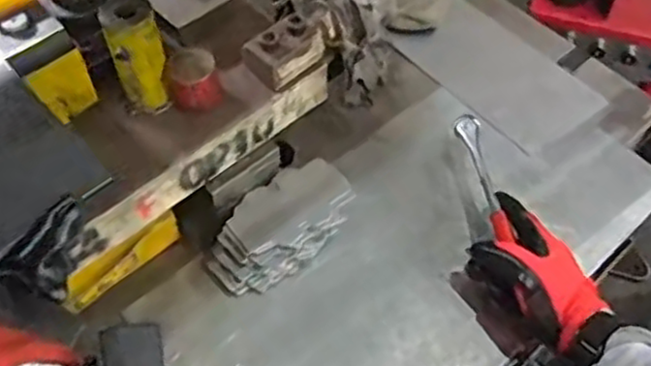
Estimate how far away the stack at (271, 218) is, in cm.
65.1
